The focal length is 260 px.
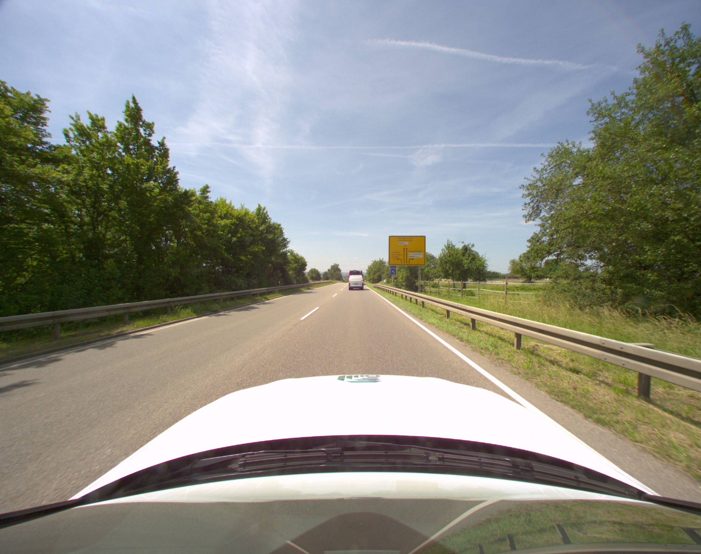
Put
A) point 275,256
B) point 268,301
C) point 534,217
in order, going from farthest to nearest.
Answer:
1. point 275,256
2. point 268,301
3. point 534,217

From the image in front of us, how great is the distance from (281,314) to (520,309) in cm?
917

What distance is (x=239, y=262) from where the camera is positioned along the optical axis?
2252 cm

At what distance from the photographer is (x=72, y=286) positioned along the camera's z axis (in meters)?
9.88

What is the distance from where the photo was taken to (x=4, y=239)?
8.79m

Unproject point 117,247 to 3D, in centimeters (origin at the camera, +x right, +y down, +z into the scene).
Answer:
(-1120, -130, 1233)

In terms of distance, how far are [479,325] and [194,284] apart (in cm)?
1683

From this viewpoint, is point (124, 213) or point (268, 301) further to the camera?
point (268, 301)

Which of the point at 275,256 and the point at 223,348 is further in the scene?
the point at 275,256

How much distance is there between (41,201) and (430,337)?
1278cm

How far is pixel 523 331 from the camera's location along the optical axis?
197 inches

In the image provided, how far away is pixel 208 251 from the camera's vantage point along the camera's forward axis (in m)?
18.5

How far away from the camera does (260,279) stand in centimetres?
2639

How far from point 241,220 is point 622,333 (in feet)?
81.3

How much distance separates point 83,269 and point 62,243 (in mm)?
1896

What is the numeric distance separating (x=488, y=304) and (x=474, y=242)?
23.0m

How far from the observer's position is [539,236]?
16775 mm

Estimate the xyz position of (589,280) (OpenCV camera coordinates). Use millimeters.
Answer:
(10533, 229, 11788)

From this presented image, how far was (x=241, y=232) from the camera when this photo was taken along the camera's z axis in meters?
22.7

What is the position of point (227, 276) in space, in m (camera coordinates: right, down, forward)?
(-12.63, 0.07, 25.78)

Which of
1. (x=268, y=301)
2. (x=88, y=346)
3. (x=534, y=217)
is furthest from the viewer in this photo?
(x=268, y=301)

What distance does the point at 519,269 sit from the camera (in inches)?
2055

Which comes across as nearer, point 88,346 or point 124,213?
point 88,346
